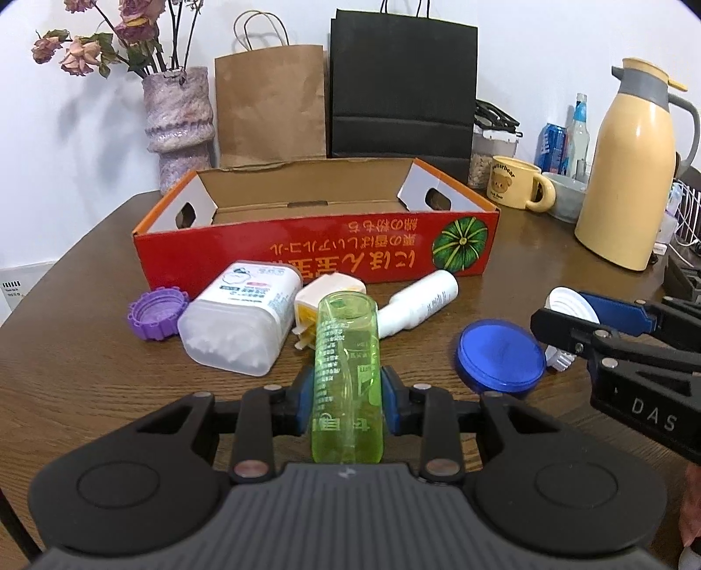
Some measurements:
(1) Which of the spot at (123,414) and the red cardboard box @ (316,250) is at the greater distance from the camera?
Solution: red cardboard box @ (316,250)
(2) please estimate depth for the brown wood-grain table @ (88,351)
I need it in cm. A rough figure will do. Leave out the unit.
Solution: 21
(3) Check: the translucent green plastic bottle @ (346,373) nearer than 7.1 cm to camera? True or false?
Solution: false
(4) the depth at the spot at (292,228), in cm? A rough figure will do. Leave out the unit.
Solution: 25
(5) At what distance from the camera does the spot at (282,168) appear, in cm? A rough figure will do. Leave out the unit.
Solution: 44
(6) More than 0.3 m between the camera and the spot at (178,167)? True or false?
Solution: true
